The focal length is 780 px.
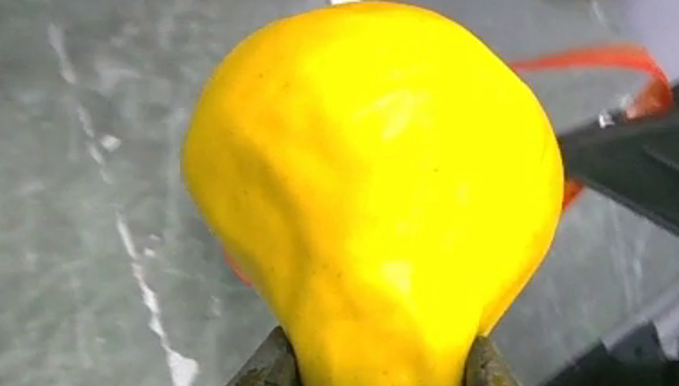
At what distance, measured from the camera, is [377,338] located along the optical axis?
0.12 metres

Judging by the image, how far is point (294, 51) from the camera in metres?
0.13

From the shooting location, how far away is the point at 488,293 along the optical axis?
12.5 centimetres

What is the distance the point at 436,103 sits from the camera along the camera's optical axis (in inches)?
4.90

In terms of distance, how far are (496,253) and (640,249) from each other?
0.68 metres

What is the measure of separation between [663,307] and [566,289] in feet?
0.55

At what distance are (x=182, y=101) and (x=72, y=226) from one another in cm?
9.7

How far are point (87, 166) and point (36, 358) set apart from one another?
98 mm

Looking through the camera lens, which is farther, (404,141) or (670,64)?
(670,64)

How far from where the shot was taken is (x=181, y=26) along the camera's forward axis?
464 millimetres

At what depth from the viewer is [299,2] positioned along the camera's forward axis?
52.7cm

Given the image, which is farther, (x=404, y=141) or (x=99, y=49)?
(x=99, y=49)

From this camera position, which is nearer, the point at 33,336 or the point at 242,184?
the point at 242,184

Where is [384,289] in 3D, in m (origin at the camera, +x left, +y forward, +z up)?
(-0.007, 0.118, -0.015)

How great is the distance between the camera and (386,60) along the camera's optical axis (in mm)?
126

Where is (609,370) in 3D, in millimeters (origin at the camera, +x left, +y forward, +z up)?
(-231, 633, -151)

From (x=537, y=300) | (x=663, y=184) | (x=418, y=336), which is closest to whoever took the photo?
(x=418, y=336)

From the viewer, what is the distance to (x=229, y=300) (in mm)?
443

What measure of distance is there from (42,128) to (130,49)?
6.9 centimetres

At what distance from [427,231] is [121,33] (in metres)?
0.35

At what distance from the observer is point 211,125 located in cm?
13.1

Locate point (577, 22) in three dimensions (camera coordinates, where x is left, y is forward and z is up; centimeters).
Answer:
(-23.4, 75.3, 16.6)

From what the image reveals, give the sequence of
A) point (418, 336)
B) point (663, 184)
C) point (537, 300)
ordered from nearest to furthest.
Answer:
point (418, 336) → point (663, 184) → point (537, 300)
